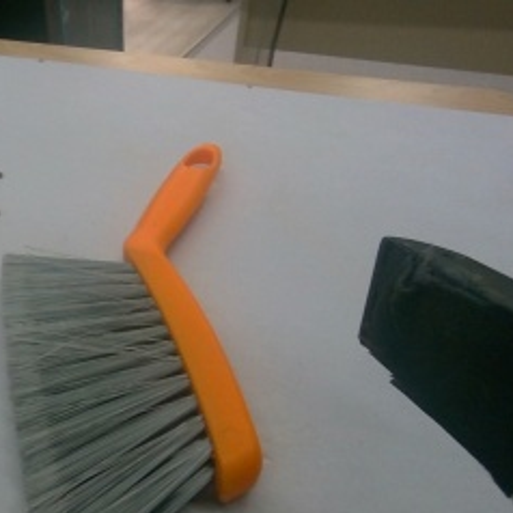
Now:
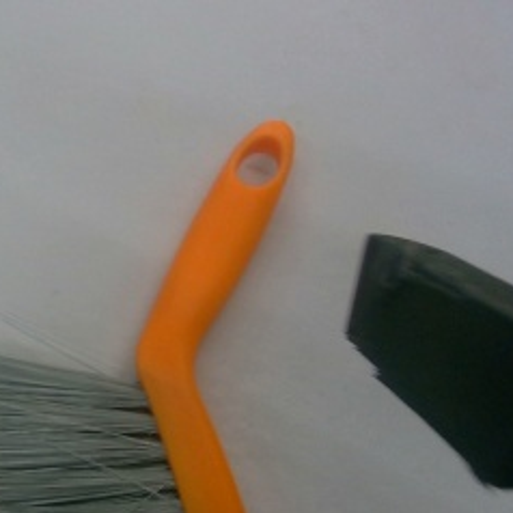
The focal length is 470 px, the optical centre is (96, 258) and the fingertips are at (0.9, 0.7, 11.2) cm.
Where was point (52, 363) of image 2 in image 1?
[67, 257]
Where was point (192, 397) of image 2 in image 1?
[169, 267]
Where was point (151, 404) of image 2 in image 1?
[139, 270]
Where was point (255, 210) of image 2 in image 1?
[200, 179]
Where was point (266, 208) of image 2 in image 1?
[206, 179]
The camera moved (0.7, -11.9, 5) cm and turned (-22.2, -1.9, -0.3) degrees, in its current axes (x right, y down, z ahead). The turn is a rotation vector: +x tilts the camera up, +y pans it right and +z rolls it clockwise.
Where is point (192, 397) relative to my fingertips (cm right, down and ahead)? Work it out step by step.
Match in image 1: (169, 267)
Lens distortion: small
Corrected for the turn = (169, 267) rotated by (22.2, 1.9, 0.3) degrees = (192, 77)
Disparity in y = 77 - 397 = -320 px
Pixels from centre = 77 - 258 = -181 px
Depth = (focal length * move down - pixels from centre * move ahead) / disparity = (470 * (-11.9) - (-181) * 5) / (-320) = (-5593 - (-905)) / (-320) = -4688 / (-320) = 14.7 cm
Right of the camera = (x - centre x) * depth / focal length = (192 - 96) * 14.7 / 470 = 3.0 cm
Down from the camera = (y - centre y) * depth / focal length = (397 - 258) * 14.7 / 470 = 4.3 cm
Offset = (right, down, depth) - fingertips = (3.0, 4.3, 14.7) - (0.9, 0.7, 11.2) = (2.1, 3.6, 3.5) cm
Between the fingers? no
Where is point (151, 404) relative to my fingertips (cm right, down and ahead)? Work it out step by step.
Match in image 1: (139, 270)
Lens distortion: small
Corrected for the turn = (139, 270) rotated by (22.2, 1.9, 0.3) degrees = (159, 80)
Disparity in y = 80 - 404 = -324 px
Pixels from centre = 80 - 258 = -178 px
Depth = (focal length * move down - pixels from centre * move ahead) / disparity = (470 * (-11.9) - (-178) * 5) / (-324) = (-5593 - (-890)) / (-324) = -4703 / (-324) = 14.5 cm
Right of the camera = (x - centre x) * depth / focal length = (151 - 96) * 14.5 / 470 = 1.7 cm
Down from the camera = (y - centre y) * depth / focal length = (404 - 258) * 14.5 / 470 = 4.5 cm
Offset = (right, down, depth) - fingertips = (1.7, 4.5, 14.5) - (0.9, 0.7, 11.2) = (0.8, 3.8, 3.3) cm
Between the fingers? no
